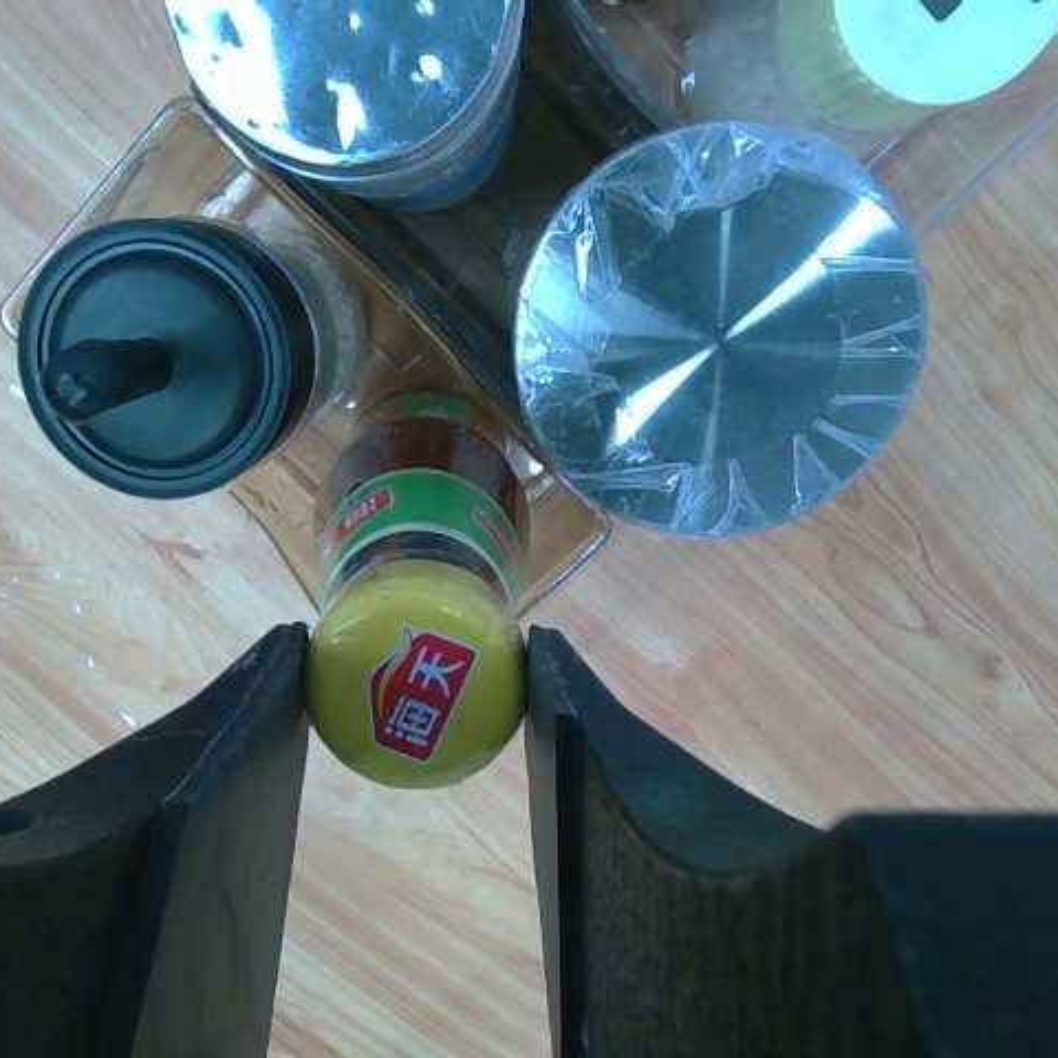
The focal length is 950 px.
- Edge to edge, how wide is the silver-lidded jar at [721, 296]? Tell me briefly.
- That'd be about 7 centimetres.
